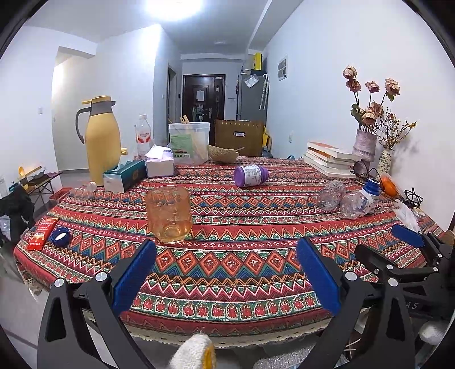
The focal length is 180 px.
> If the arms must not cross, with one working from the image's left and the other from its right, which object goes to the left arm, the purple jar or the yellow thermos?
The yellow thermos.
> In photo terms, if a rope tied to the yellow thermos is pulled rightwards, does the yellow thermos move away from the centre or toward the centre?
Toward the centre.
